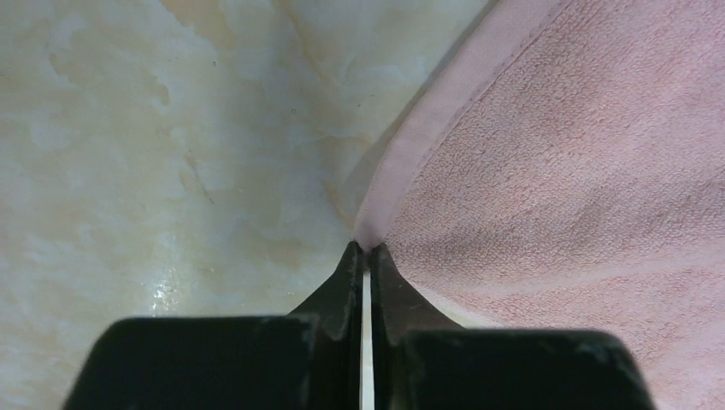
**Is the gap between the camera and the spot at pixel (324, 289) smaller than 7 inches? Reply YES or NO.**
YES

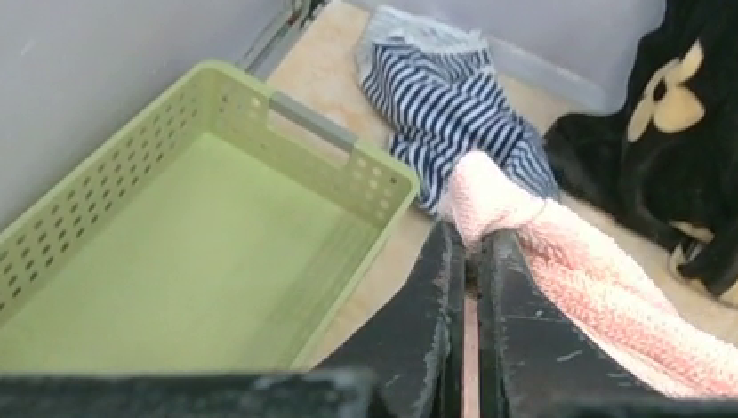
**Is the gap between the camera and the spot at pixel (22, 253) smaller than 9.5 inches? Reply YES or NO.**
NO

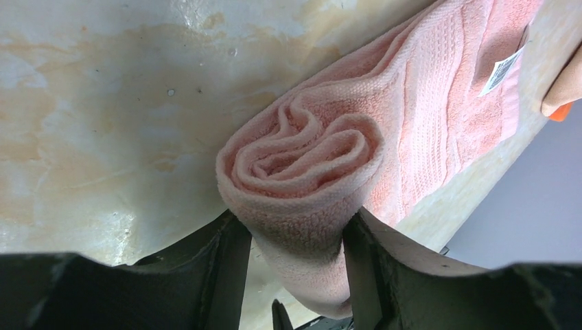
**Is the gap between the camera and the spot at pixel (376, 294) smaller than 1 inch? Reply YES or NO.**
NO

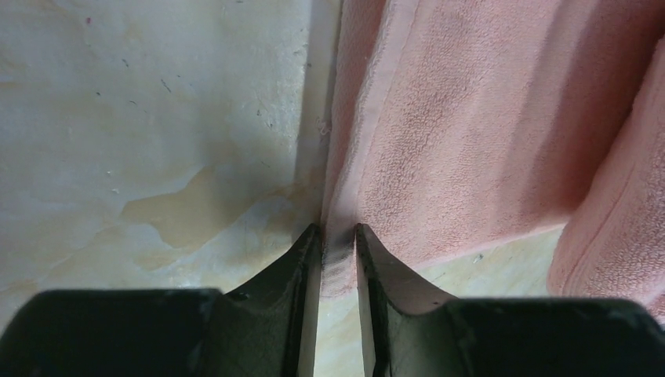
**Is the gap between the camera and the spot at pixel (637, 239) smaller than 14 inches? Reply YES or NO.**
YES

